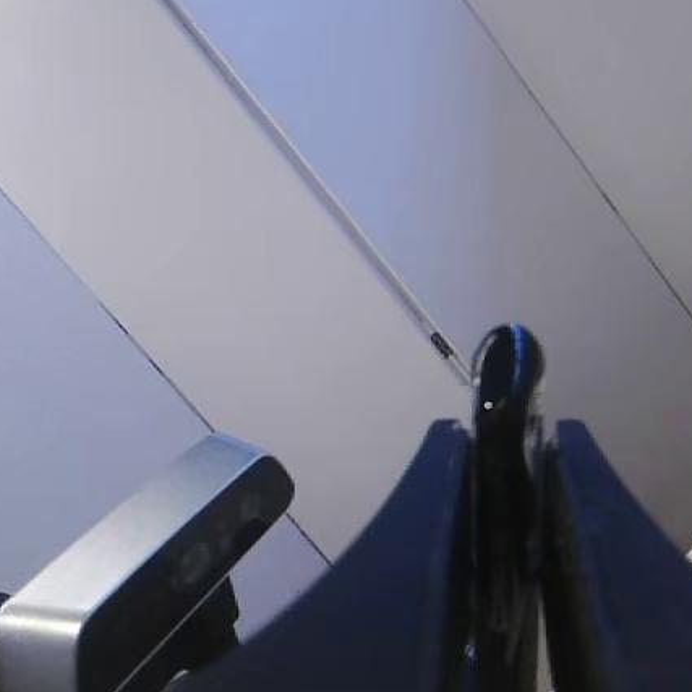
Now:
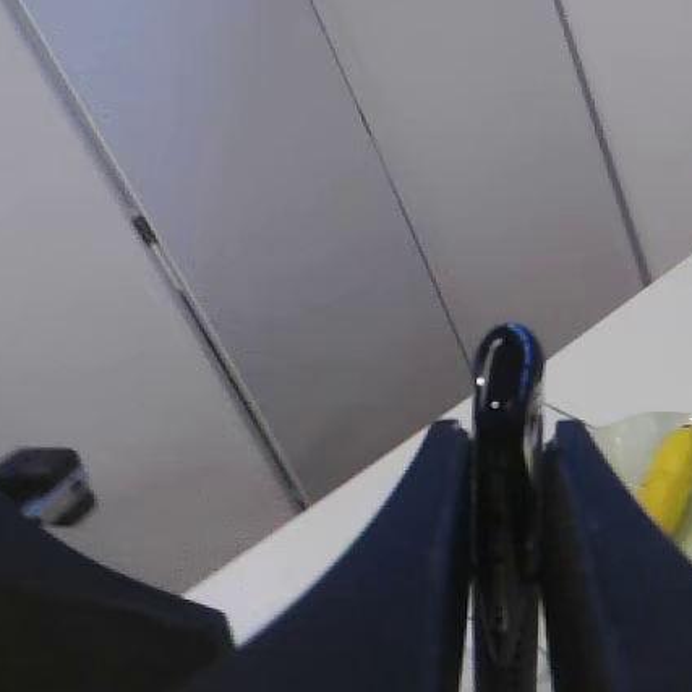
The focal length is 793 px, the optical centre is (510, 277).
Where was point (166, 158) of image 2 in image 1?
[446, 277]
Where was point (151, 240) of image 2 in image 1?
[448, 352]
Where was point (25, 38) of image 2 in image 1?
[322, 204]
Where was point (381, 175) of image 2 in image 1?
[635, 248]
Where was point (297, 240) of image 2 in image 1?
[570, 327]
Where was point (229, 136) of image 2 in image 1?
[494, 245]
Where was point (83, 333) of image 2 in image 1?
[407, 445]
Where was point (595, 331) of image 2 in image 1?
out of view
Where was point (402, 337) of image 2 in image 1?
[689, 403]
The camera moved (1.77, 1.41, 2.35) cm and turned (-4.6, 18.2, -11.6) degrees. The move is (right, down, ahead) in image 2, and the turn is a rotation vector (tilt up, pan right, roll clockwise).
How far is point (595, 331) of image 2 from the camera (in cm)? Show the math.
In image 1: out of view, so can't triangulate
Depth ≈ 103.1 cm
